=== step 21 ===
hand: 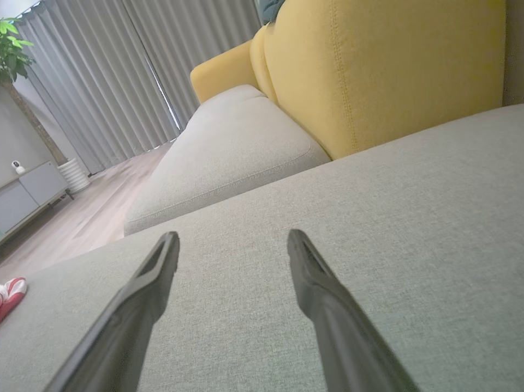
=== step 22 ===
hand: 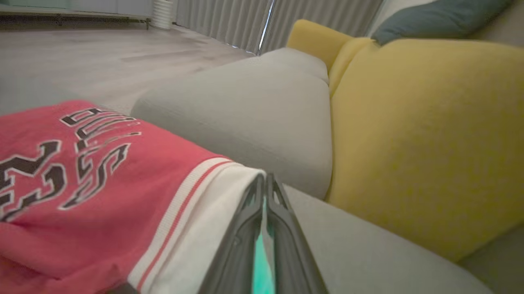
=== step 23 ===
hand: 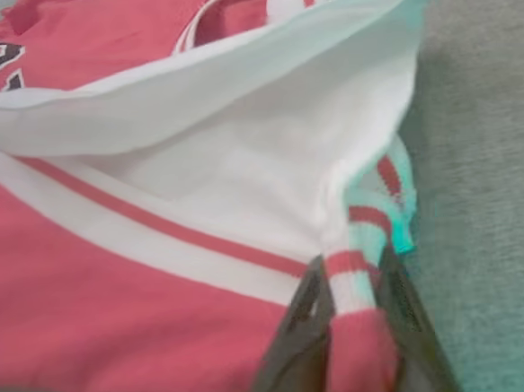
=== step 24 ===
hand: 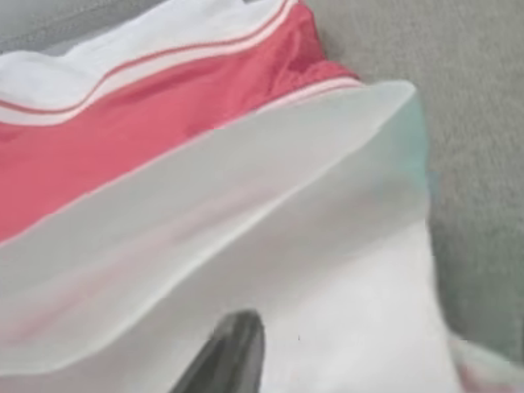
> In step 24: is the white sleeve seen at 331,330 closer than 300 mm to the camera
yes
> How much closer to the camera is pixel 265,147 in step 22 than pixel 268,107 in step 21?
702 mm
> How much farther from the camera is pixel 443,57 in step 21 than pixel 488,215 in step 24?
333 mm
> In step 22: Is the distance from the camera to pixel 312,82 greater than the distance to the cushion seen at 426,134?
yes
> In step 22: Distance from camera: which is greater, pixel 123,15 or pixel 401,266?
pixel 123,15
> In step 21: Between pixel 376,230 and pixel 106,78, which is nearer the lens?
pixel 376,230
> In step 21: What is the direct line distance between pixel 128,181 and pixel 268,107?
1955 mm
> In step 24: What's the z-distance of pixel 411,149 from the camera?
152 mm
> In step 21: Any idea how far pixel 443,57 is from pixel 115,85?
3850 mm
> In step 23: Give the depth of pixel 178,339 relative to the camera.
101 mm
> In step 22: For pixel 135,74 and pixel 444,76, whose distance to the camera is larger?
pixel 135,74
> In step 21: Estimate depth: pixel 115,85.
3396 mm
